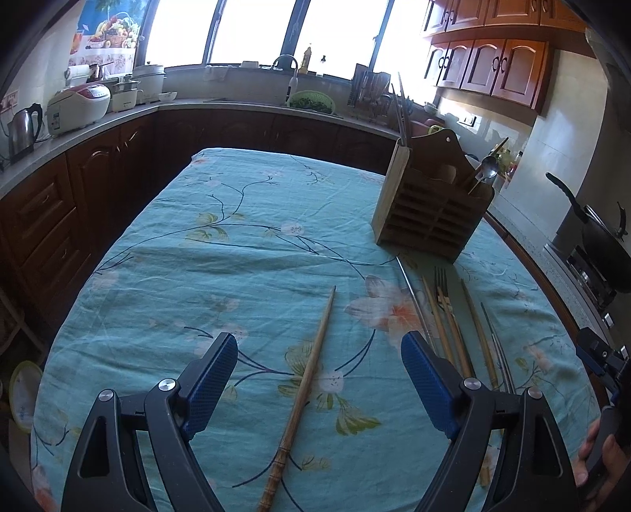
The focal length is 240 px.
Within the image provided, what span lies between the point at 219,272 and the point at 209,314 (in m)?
0.05

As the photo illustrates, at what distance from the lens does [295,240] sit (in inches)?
11.41

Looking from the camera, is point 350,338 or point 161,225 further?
point 161,225

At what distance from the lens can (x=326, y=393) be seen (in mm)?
161

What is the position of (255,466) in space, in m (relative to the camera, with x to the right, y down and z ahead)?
(-0.040, 0.122, 0.110)

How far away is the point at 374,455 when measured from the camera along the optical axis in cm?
12.9

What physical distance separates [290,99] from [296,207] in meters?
1.33

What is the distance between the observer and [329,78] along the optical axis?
1343 mm

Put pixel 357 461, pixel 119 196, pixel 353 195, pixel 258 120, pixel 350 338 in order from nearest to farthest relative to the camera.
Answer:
pixel 357 461 → pixel 350 338 → pixel 353 195 → pixel 119 196 → pixel 258 120

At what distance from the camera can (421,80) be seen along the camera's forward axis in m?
1.36

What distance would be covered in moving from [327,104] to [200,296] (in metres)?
1.53

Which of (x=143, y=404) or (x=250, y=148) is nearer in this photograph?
(x=143, y=404)

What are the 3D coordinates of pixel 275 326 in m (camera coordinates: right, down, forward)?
(-0.037, 0.047, 0.195)

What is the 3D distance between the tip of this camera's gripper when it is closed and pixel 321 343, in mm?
67

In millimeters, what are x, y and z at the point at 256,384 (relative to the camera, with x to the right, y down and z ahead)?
(-44, 81, 153)

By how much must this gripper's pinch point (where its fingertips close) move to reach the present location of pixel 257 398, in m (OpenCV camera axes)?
(-0.043, 0.053, 0.015)

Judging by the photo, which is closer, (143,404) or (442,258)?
(143,404)

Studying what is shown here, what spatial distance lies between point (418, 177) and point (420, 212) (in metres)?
0.05

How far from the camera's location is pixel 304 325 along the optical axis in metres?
0.20

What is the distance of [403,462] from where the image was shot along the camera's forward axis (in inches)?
4.95

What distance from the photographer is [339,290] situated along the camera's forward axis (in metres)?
0.24

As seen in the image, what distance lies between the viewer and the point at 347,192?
440 millimetres

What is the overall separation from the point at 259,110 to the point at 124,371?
1.29 m

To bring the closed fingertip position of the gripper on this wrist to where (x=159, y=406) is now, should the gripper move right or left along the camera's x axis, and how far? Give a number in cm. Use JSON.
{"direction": "left", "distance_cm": 5.0}

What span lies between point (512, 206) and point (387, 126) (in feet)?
3.60

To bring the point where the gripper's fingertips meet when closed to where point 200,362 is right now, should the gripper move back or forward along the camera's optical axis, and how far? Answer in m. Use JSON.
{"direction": "back", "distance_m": 0.049}

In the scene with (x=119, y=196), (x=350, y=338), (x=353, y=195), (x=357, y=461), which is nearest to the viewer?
(x=357, y=461)
